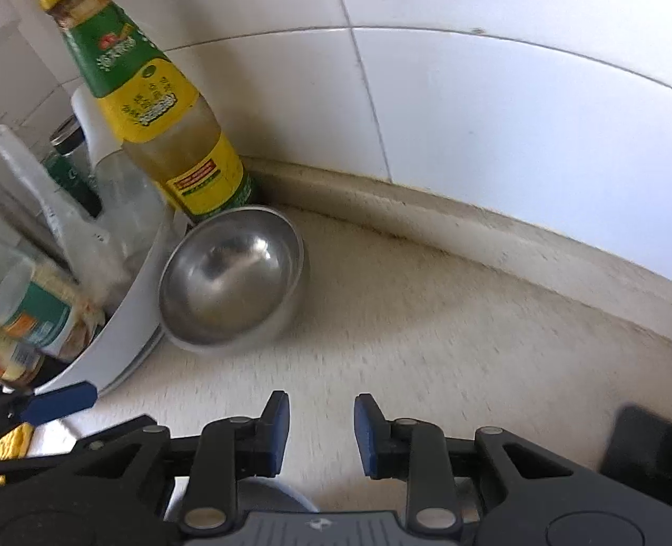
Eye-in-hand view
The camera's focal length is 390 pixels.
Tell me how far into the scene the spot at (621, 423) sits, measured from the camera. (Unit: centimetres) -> 18.4 centimetres
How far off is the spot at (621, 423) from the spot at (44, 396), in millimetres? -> 355 millimetres
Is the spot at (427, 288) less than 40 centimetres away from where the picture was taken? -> Yes
